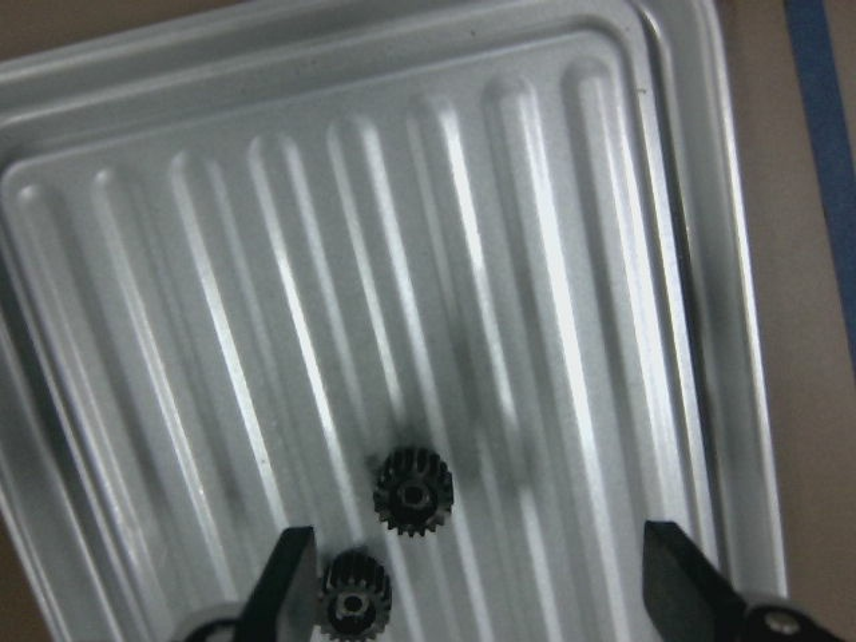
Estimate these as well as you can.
the small black bearing gear at (415, 494) camera distance - 6.6 inches
the small black bearing gear at (415, 494) grip opening - 0.8 inches
